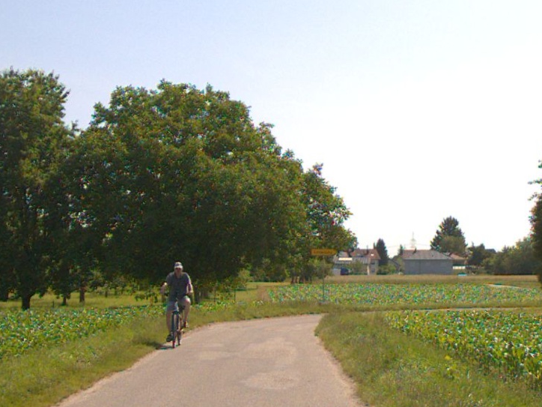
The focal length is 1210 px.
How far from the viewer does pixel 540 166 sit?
2200 inches

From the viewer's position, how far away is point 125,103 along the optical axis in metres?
71.9

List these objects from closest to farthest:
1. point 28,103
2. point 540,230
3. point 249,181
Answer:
point 540,230 < point 249,181 < point 28,103

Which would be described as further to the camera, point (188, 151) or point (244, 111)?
point (244, 111)

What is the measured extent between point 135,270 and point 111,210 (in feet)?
11.2

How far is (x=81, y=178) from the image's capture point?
70987 mm

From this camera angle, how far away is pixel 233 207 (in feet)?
209

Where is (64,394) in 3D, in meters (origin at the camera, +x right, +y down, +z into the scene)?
(-2.67, 2.36, 15.69)

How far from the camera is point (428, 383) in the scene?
569 inches

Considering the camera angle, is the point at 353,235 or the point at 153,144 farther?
the point at 353,235

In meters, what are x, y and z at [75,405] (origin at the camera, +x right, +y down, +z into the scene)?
(-2.43, 2.39, 15.11)

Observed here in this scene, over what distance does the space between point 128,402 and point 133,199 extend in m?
51.9

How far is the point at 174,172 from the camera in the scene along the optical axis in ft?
213

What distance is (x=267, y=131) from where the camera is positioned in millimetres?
71834

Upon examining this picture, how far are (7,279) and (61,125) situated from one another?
1020 centimetres

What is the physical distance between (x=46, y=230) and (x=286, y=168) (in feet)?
45.4

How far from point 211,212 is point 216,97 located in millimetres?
10657

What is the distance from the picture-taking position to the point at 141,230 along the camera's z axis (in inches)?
2590

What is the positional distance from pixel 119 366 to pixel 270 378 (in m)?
3.61

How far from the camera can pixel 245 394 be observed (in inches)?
620

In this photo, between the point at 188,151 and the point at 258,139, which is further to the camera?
the point at 258,139

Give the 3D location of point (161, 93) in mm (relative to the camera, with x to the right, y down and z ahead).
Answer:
(-6485, -6163, 72237)

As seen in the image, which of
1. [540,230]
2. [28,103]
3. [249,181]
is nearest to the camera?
[540,230]
